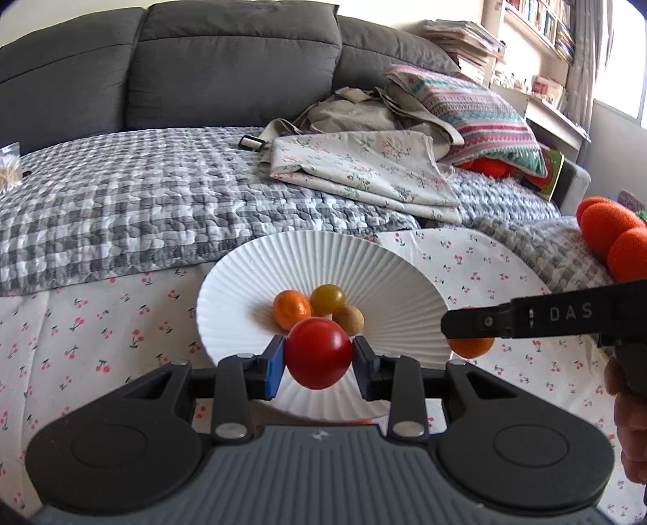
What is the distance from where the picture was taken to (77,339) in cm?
20.8

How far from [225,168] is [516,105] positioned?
4.633 ft

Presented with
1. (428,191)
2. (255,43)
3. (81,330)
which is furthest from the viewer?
(255,43)

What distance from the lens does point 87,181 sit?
30.8 cm

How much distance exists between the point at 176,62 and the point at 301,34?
0.354m

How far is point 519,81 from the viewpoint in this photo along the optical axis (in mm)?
1208

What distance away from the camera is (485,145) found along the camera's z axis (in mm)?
528

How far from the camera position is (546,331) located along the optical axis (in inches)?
4.05

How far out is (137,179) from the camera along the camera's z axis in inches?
12.93

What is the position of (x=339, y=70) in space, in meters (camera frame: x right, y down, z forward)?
(0.061, -0.593, 0.745)

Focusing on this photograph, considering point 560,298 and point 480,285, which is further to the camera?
point 480,285

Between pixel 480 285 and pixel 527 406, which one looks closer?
pixel 527 406

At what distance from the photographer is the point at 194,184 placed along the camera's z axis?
35.0 cm

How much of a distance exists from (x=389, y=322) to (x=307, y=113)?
62.6 cm

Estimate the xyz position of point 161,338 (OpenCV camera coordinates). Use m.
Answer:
(-0.137, 0.058, 0.232)

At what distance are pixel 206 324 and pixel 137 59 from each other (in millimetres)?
802

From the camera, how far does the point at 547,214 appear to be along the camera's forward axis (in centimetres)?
60.2
